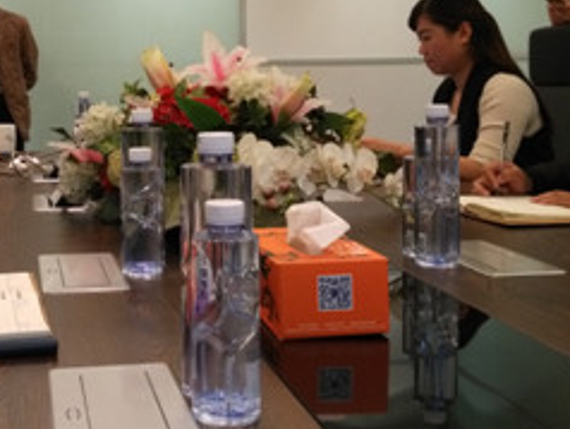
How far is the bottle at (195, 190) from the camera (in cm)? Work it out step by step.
Edge pixels: (185, 163), (185, 396)
Real size ≈ 21.6 cm
Size in pixels = 396 - 163 = 233 px
Focal length ≈ 970 px
Depth = focal length · real size / size in pixels = 970 · 21.6 / 233 = 89.9 cm
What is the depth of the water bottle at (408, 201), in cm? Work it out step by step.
Edge pixels: (409, 156), (409, 258)
Real size ≈ 15.7 cm
Size in pixels = 258 - 156 = 102 px
Depth = focal length · real size / size in pixels = 970 · 15.7 / 102 = 149.3 cm
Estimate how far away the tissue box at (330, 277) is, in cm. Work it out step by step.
Edge pixels: (260, 284), (389, 284)
Real size ≈ 14.8 cm
Size in pixels = 389 - 260 = 129 px
Depth = focal length · real size / size in pixels = 970 · 14.8 / 129 = 111.3 cm
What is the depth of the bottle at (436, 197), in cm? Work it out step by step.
Edge pixels: (438, 105), (436, 268)
Real size ≈ 23.4 cm
Size in pixels = √((438 - 436)² + (268 - 105)²) = 163 px
Depth = focal length · real size / size in pixels = 970 · 23.4 / 163 = 139.3 cm
